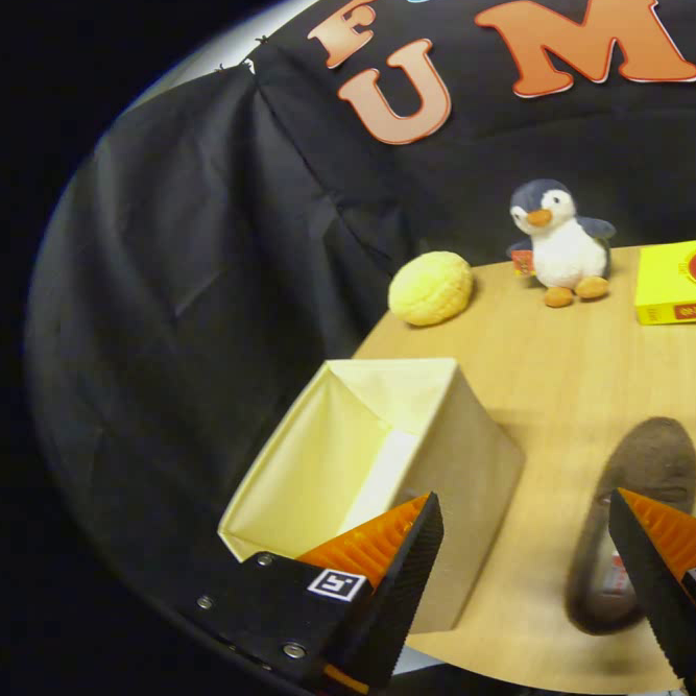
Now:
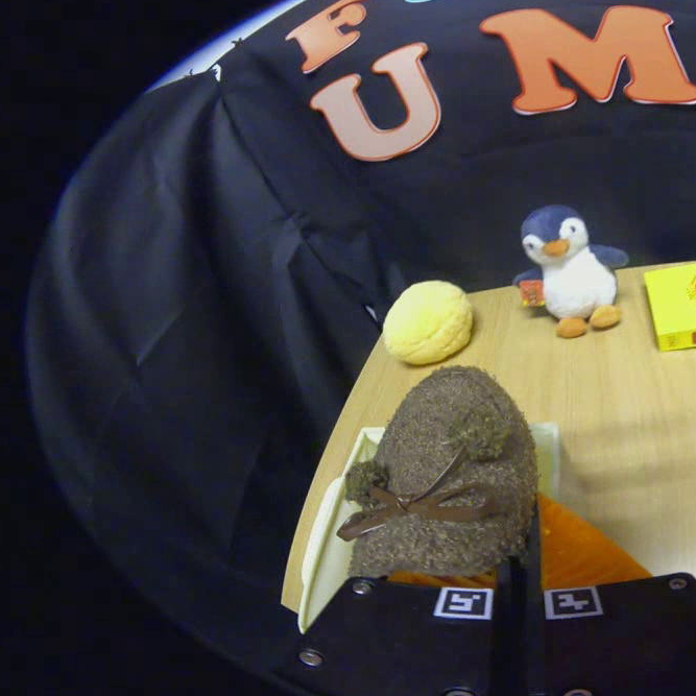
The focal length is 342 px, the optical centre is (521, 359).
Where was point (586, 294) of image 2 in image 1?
[572, 264]
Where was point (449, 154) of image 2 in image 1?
[462, 137]
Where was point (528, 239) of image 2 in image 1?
[514, 210]
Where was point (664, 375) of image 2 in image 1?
[639, 349]
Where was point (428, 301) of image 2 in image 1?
[427, 267]
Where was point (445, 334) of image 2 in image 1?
[439, 297]
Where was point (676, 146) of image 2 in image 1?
[680, 122]
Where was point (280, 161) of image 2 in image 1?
[316, 144]
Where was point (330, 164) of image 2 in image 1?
[363, 148]
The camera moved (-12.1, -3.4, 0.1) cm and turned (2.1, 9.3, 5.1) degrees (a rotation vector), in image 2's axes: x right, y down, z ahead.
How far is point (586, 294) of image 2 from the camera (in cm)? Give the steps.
Same point in image 1: (572, 264)
Lens distortion: too large to triangulate
Estimated depth ≈ 51.9 cm
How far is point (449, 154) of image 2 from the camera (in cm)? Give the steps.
Same point in image 1: (462, 137)
Lens distortion: too large to triangulate
Estimated depth ≈ 57.4 cm
